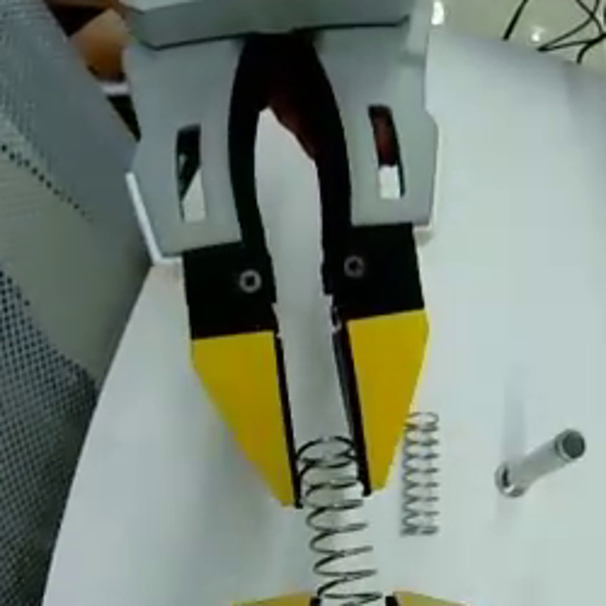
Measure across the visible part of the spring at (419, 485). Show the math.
Physical span ≈ 5.4 cm
Edges: (419, 413), (419, 534)
Span in the image = 534 - 413 = 121 px
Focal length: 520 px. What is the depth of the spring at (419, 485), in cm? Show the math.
Distance from the camera = focal length * physical span / span in the image = 520 * 5.4 / 121 = 23.2 cm
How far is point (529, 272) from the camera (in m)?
0.27
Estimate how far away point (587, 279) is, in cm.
27.2
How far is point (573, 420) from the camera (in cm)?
23.3
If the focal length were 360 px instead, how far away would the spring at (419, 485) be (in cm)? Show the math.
Distance from the camera = focal length * physical span / span in the image = 360 * 5.4 / 121 = 16.1 cm
